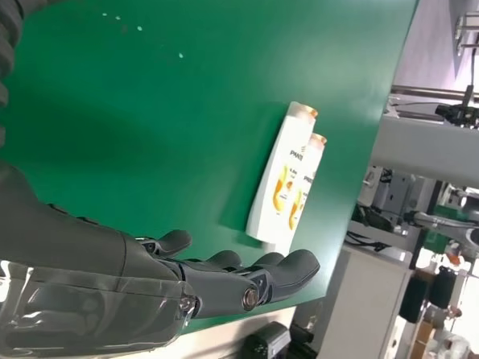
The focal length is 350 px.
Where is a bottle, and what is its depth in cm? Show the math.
Location: (266, 221)
Opposite edges: (262, 241), (301, 104)
Size in pixels = √((301 − 262)² + (241 − 104)²) = 142 px
True size ≈ 19.1 cm
Depth = focal length × true size / size in pixels = 350 × 19.1 / 142 = 47.1 cm
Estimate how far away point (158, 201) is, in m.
0.339
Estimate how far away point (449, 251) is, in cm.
204.7
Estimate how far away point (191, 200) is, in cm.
37.5
